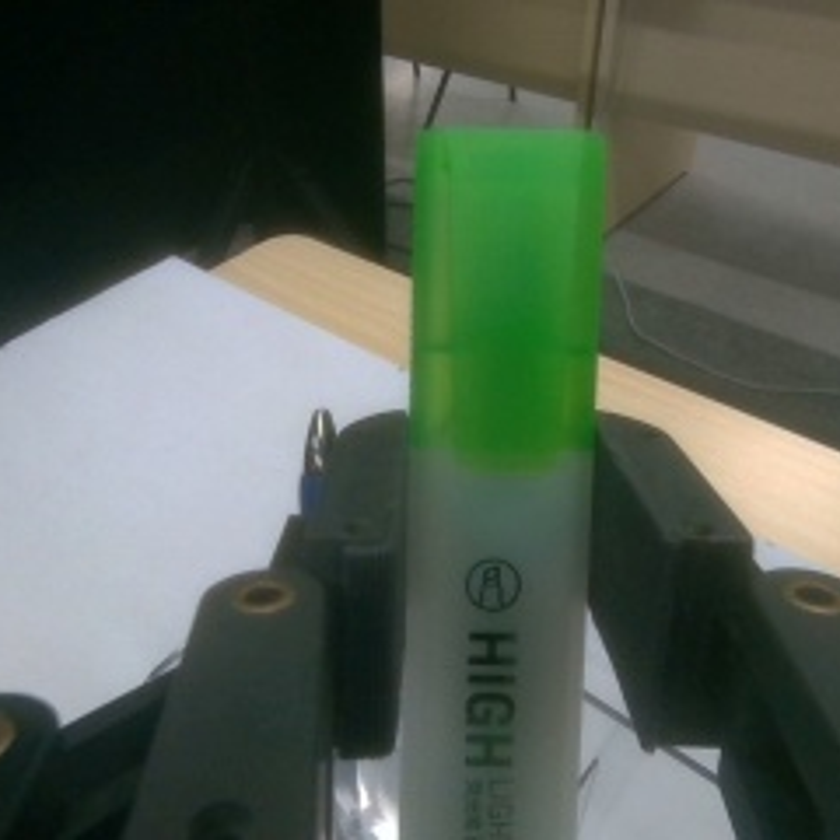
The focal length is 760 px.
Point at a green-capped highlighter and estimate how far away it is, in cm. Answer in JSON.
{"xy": [509, 183], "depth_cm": 7.6}
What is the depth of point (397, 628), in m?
0.073
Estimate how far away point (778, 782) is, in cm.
6.2
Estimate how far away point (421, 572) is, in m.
0.082
